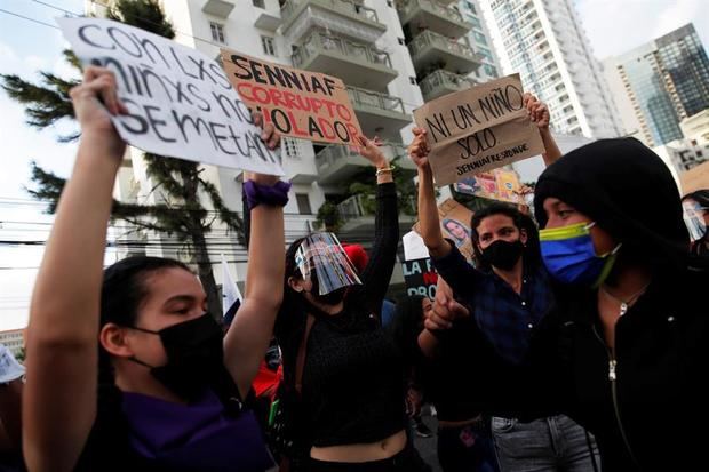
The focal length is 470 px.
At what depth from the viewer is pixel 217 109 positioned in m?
1.60

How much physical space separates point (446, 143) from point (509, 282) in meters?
1.04

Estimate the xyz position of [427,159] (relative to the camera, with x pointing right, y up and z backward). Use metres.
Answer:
(0.46, 0.49, -2.99)

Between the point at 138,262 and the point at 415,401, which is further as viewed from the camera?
the point at 415,401

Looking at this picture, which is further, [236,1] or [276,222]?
[236,1]

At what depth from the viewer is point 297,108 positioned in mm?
2744

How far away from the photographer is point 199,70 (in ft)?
5.46

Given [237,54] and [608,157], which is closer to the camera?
[608,157]

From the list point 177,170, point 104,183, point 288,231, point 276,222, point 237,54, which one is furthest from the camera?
point 288,231

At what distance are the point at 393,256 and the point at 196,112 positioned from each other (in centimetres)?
150

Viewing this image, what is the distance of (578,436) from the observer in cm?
219

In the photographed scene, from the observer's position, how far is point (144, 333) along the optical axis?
1.30 metres

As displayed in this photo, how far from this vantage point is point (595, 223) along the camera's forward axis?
5.09ft

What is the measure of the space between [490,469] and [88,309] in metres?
2.41

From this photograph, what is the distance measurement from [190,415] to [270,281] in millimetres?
592

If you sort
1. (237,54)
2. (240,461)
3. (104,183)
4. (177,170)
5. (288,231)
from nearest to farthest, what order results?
(104,183), (240,461), (237,54), (177,170), (288,231)

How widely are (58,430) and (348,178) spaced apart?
18.3 m

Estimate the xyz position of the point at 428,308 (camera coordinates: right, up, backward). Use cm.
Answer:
(40, -39, -255)

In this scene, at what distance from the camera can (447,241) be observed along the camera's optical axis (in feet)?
8.36

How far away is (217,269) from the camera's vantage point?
18.3 m

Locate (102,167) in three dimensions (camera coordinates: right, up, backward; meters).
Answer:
(-0.59, 0.16, -1.10)

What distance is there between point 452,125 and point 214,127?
2.01 meters

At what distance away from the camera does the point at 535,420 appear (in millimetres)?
2248
